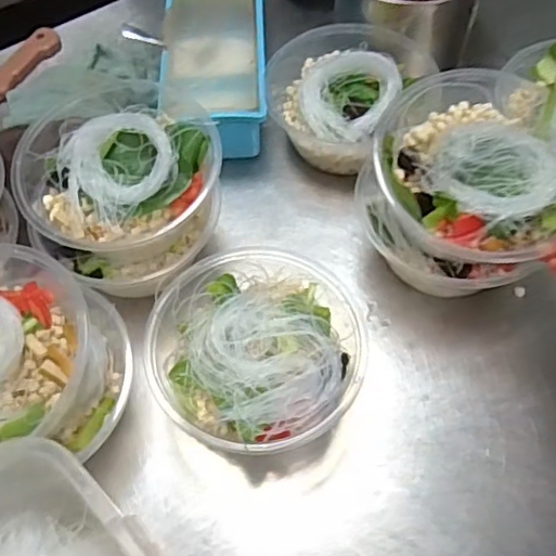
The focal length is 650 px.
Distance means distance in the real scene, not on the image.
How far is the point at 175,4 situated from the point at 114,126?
0.26 metres

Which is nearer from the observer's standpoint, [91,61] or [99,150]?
[99,150]

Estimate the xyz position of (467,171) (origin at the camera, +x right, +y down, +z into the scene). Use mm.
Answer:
(144, -81, 502)

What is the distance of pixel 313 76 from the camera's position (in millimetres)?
633

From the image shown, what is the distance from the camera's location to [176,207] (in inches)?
20.57

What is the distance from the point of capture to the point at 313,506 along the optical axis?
516 millimetres

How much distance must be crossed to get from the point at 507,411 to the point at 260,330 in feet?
0.70

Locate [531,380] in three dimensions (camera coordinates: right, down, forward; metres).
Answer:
(0.208, 0.084, 0.552)

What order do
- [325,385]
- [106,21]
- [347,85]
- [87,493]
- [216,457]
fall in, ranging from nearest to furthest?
1. [87,493]
2. [325,385]
3. [216,457]
4. [347,85]
5. [106,21]

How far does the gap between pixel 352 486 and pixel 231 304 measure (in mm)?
174

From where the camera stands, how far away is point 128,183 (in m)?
0.52

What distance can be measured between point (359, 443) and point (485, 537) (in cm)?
11.2

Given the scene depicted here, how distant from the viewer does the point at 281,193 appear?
0.66 metres

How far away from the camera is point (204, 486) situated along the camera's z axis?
1.696ft

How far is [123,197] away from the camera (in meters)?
0.50

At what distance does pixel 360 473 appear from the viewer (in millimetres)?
529

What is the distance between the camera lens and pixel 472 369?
558 millimetres

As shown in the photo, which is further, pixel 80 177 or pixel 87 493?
pixel 80 177

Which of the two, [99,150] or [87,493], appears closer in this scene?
[87,493]

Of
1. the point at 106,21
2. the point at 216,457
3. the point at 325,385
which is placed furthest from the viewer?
the point at 106,21

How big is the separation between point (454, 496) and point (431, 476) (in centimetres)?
2.2

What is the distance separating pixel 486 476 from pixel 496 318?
0.14 m

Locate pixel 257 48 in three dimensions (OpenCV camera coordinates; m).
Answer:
(-0.021, -0.235, 0.657)
